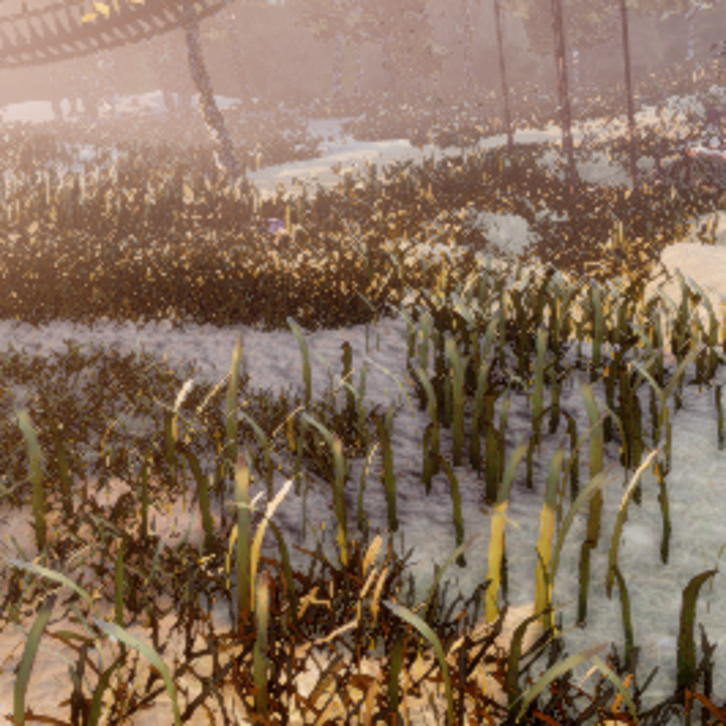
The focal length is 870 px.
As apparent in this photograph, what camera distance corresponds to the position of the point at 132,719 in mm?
4270

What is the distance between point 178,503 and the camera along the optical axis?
6.57m

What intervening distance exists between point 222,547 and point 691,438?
4.15 meters

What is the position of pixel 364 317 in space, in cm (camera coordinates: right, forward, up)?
(6, 1186, 63)

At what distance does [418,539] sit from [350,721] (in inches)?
72.6

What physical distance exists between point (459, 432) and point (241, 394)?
2.90 meters

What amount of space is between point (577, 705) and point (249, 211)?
22.6 meters

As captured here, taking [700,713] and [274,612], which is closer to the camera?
[700,713]

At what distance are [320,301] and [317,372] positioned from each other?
2569 mm

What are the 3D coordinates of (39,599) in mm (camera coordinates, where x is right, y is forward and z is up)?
(-1704, 4852, -1250)

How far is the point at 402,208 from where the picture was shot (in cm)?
2246

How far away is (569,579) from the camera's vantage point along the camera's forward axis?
17.3 ft

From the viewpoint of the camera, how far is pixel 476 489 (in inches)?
259

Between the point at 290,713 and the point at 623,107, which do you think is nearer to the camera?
the point at 290,713

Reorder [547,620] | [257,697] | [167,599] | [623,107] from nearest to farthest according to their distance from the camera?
[257,697] < [547,620] < [167,599] < [623,107]

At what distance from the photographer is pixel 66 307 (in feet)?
39.7

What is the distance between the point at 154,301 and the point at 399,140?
39528 mm

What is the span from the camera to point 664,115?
4222cm

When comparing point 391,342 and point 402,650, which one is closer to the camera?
point 402,650

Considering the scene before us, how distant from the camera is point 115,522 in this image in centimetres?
619

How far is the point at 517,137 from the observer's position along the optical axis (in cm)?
4276

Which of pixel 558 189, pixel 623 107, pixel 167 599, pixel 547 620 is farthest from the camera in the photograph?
pixel 623 107

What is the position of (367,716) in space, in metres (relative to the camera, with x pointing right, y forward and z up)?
(0.03, 3.60, -1.42)
